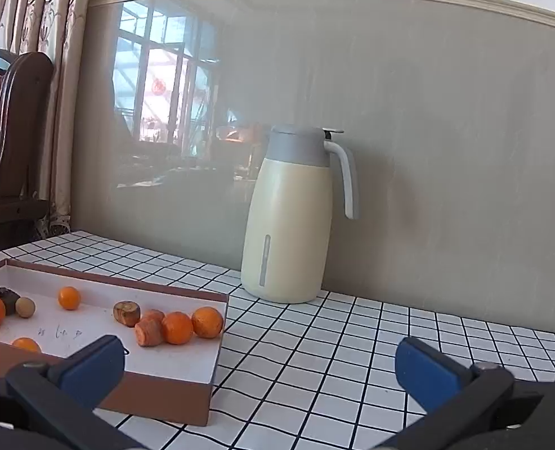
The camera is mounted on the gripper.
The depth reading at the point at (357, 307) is 67.0 centimeters.
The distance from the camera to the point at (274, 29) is 73.6 centimeters.
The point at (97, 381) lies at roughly 10.1 centimeters from the camera.
